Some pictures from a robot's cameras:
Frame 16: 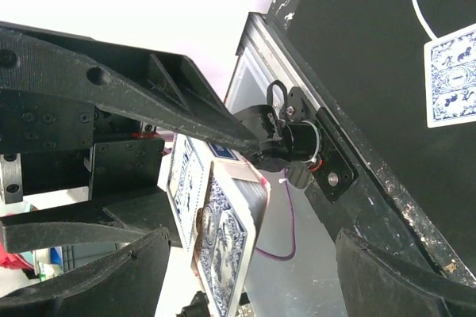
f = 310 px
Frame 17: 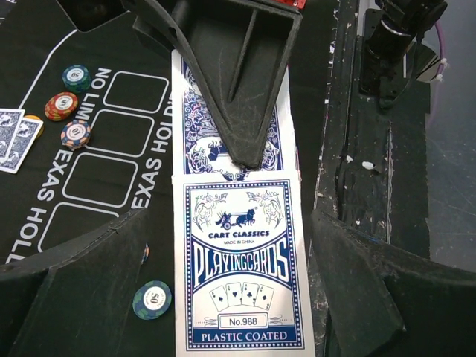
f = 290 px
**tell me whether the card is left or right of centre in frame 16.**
Right

